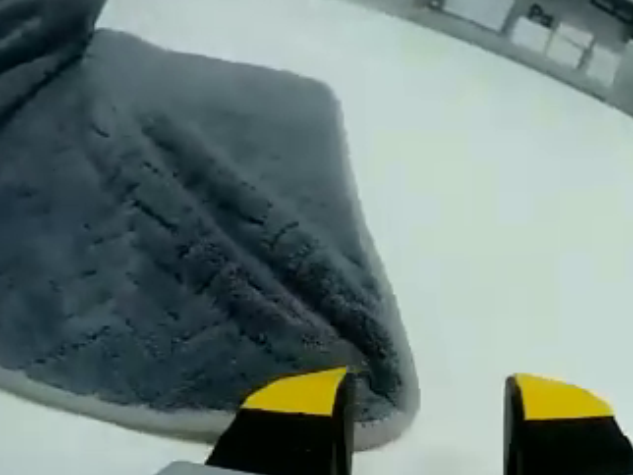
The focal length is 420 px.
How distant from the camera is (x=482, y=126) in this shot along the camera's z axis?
1.332 ft

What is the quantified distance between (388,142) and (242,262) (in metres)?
0.187

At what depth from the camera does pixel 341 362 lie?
14.3 cm

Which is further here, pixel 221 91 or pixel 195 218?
pixel 221 91

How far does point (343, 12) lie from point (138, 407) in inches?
33.37

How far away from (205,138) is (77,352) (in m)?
0.156

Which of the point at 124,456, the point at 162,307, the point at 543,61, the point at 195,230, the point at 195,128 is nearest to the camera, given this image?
the point at 124,456

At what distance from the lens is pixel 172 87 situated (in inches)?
11.28

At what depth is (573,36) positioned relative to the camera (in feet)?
6.083

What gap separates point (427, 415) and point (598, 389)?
91 millimetres

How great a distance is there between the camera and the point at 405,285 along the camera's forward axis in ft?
0.629

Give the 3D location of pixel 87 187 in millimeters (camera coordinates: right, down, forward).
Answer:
(-116, -20, 184)

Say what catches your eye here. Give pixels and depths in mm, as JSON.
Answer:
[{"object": "towel", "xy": [99, 201], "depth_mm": 179}]

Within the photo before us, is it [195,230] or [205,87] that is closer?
[195,230]

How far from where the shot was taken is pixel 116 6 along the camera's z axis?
1.520 ft

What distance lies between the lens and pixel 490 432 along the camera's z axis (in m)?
0.134

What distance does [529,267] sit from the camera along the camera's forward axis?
22.1 centimetres

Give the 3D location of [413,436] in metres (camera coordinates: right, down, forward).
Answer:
(0.030, 0.071, 0.131)
